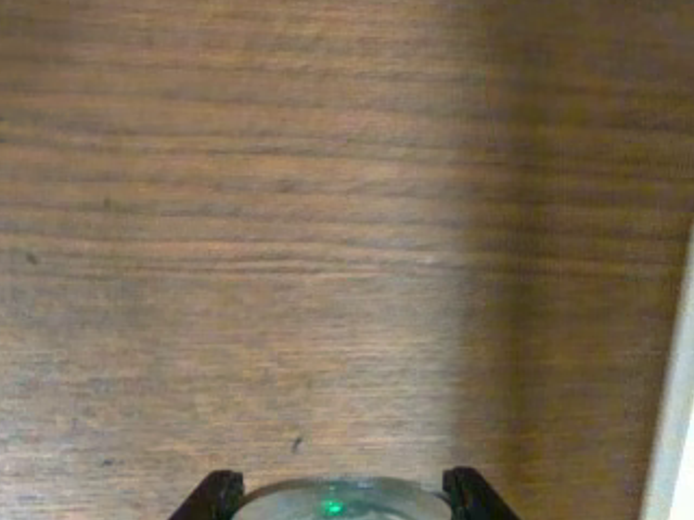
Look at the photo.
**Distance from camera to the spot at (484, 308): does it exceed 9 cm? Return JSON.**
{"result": true}

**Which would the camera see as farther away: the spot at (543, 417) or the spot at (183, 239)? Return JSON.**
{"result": "spot at (543, 417)"}

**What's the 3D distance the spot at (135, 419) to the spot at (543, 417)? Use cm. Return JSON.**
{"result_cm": 10.2}

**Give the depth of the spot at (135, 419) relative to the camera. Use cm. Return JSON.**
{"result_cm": 16.7}

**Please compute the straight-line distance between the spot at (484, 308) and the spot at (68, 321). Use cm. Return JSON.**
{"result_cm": 9.6}

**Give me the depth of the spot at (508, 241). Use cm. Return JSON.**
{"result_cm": 16.4}

